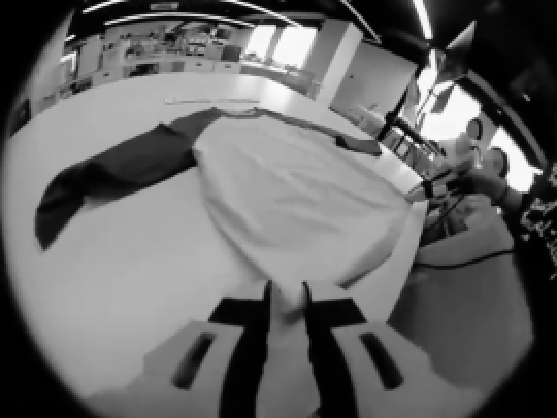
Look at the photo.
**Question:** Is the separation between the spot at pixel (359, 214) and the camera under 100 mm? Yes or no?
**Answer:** No

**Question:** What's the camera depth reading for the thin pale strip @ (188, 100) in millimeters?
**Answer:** 381 mm

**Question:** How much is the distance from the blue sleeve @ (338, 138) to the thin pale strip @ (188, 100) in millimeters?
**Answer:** 413 mm

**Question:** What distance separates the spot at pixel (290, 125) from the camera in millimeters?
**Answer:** 411 mm

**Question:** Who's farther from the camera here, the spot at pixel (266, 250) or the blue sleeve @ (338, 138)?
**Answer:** The blue sleeve @ (338, 138)

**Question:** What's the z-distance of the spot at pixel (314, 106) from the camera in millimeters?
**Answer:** 716 mm

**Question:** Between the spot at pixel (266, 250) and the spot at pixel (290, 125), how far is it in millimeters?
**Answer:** 342 mm

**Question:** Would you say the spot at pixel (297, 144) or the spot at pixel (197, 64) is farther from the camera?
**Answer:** The spot at pixel (197, 64)

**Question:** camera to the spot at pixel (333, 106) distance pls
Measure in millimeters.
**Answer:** 4259 mm

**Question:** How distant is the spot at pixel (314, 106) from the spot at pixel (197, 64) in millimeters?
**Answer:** 1894 mm

